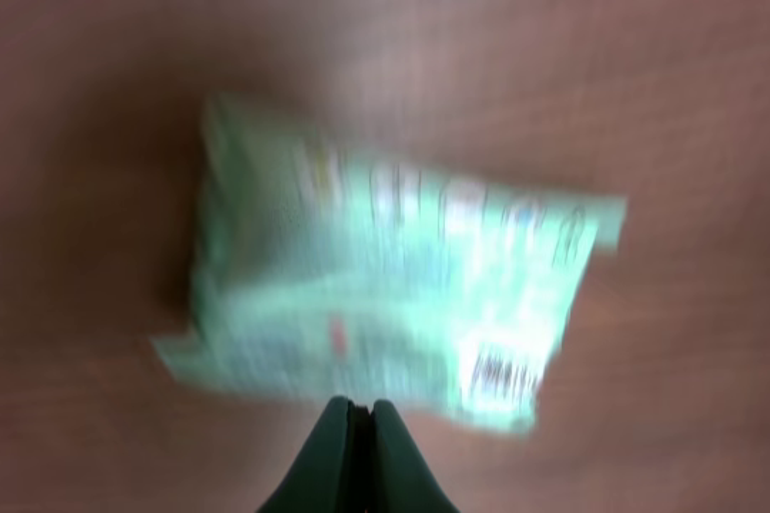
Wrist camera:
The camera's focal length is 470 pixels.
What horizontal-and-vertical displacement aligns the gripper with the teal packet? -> Right by 0.9 cm / up by 0.9 cm
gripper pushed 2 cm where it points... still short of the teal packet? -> Yes
